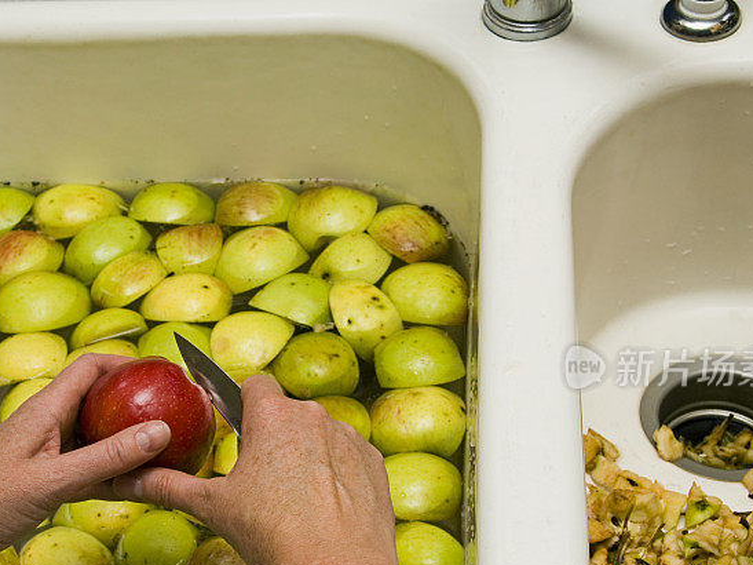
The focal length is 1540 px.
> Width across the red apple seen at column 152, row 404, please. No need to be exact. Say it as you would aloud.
Seven centimetres
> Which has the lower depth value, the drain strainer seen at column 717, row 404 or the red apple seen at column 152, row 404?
The red apple
